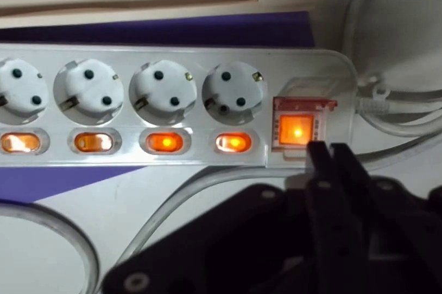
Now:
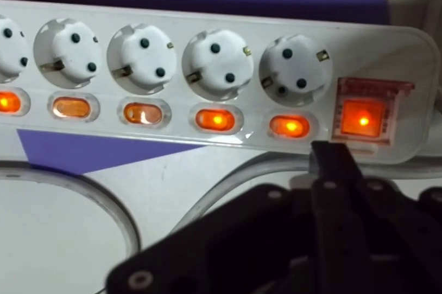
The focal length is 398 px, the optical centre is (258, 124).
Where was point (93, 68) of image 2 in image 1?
[38, 101]
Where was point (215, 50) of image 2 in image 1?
[159, 76]
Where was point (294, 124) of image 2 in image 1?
[237, 140]
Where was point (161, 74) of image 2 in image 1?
[108, 102]
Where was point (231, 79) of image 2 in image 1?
[175, 102]
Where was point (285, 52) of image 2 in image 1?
[224, 75]
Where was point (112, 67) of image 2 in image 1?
[59, 100]
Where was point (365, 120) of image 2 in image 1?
[299, 131]
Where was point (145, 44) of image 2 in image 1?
[89, 75]
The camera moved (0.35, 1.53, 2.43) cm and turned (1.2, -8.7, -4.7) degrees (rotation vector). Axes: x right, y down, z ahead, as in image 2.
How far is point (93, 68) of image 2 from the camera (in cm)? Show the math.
Same point in image 1: (38, 101)
Lens distortion: small
Corrected for the turn = (38, 101) rotated by (-1.2, 8.7, 4.7) degrees = (114, 96)
Shift in y = 96 − 68 = 28 px
Pixels from centre = 96 − 124 = -28 px
Depth = (focal length × move down − pixels from centre × move ahead) / shift = (398 × 1.53 − (-28) × 2.43) / 28 = (608.94 − (-68.04)) / 28 = 676.98 / 28 = 24.2 cm
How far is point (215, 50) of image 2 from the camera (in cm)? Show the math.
Same point in image 1: (159, 76)
Lens distortion: small
Corrected for the turn = (159, 76) rotated by (-1.2, 8.7, 4.7) degrees = (225, 80)
Shift in y = 80 − 50 = 30 px
Pixels from centre = 80 − 124 = -44 px
Depth = (focal length × move down − pixels from centre × move ahead) / shift = (398 × 1.53 − (-44) × 2.43) / 30 = (608.94 − (-106.92)) / 30 = 715.86 / 30 = 23.9 cm
